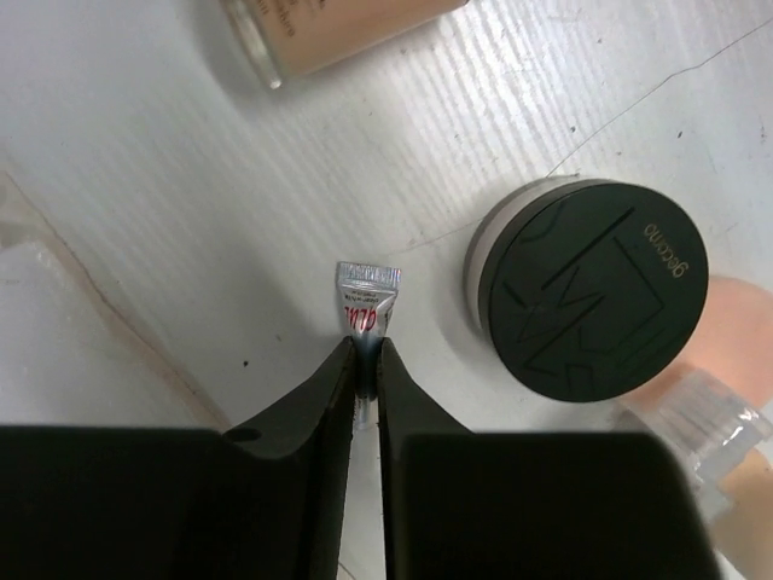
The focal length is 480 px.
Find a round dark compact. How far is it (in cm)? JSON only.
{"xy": [593, 286], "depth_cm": 12.3}
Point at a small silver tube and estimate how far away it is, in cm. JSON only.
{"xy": [368, 296], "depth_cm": 14.2}
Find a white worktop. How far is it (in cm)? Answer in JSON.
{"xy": [145, 181], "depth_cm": 12.9}
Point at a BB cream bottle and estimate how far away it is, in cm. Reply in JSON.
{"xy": [326, 24], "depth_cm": 10.0}
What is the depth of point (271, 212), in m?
0.135
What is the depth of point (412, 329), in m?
0.150
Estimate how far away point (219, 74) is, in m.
0.123
